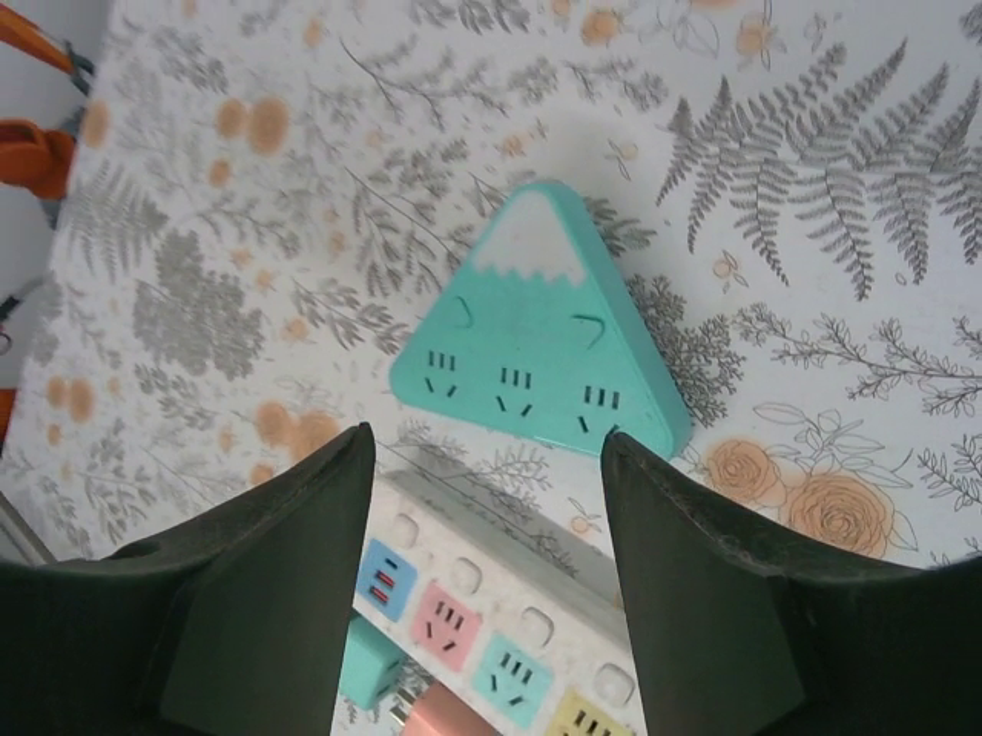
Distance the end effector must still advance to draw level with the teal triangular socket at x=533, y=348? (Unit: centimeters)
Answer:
Still 10.1 cm.
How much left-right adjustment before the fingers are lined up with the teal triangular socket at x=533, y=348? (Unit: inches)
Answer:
I'd say 0.7 in to the right.
